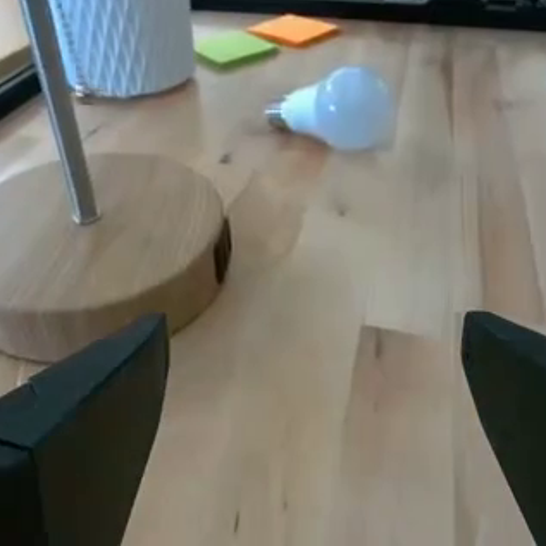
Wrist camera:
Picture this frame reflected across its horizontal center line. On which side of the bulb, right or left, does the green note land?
left

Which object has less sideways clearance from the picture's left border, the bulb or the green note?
the green note

